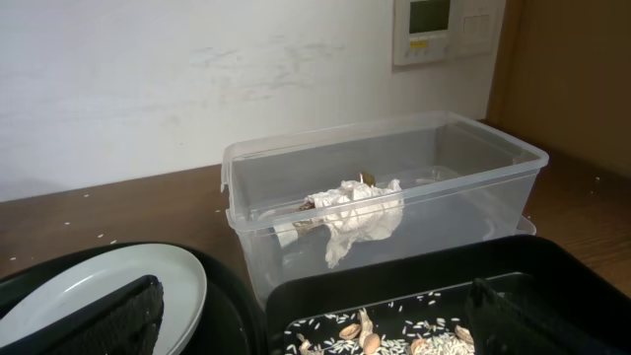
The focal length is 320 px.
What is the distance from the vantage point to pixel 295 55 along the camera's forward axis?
574mm

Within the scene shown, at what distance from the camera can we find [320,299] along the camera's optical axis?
29.0 cm

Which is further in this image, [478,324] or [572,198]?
[572,198]

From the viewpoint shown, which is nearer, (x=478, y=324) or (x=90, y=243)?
(x=478, y=324)

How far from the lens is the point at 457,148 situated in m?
0.46

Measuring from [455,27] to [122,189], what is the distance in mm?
698

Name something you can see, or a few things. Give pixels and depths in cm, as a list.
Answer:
- tub (473, 162): 42.9 cm

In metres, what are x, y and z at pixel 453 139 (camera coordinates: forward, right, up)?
(0.464, 0.204, 0.054)

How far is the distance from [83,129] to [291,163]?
14.88 inches

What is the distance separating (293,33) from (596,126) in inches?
21.30

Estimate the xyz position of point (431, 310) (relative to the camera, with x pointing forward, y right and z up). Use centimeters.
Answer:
(29.1, 10.8, -12.2)

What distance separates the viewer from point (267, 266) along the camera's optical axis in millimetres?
294

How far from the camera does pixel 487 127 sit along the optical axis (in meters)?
0.40

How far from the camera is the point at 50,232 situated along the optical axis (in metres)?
0.46

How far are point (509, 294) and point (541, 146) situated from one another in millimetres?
450

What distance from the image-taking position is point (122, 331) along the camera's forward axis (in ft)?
0.25

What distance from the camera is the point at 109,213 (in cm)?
49.2

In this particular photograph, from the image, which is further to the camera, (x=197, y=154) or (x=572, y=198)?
(x=197, y=154)
